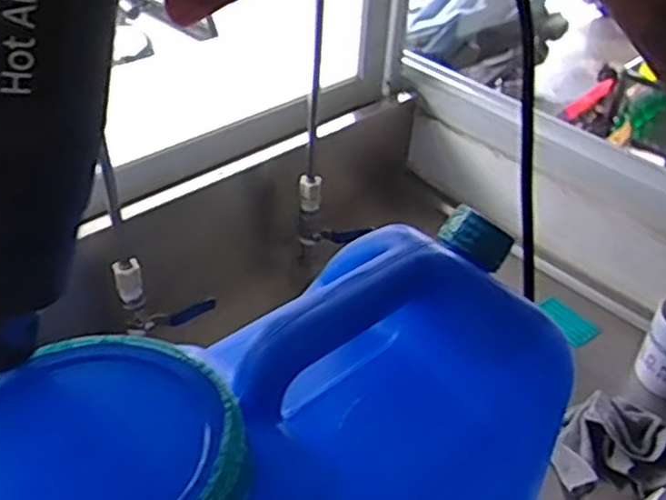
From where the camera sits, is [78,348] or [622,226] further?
[622,226]

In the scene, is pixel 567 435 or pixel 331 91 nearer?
pixel 567 435

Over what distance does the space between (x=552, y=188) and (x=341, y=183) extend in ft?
1.209

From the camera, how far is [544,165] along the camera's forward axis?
3.141 feet

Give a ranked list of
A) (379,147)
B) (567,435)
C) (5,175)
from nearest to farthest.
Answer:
(5,175)
(567,435)
(379,147)

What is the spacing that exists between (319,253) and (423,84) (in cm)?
30.8

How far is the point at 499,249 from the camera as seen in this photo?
40.9 cm

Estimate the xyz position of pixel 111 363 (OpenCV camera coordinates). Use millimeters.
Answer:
(-94, 48, 312)

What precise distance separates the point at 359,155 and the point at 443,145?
0.481ft

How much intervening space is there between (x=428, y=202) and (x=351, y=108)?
7.31 inches

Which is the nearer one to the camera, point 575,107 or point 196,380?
point 196,380

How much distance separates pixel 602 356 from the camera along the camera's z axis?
88.9 cm

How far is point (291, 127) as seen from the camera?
2.936 feet

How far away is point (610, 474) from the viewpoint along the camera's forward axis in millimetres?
746

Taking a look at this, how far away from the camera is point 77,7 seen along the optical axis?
21.3 cm

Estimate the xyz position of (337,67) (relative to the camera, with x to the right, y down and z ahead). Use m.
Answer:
(0.007, -0.266, 1.064)

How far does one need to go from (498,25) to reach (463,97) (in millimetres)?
1909

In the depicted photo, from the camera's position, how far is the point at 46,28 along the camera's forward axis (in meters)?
0.206

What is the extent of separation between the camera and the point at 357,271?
36.4cm

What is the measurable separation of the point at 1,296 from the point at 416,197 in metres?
0.905

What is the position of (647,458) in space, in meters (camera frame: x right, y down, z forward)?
(0.324, 0.215, 0.747)

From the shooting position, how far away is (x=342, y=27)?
101.7 centimetres

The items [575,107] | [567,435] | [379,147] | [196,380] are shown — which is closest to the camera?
[196,380]
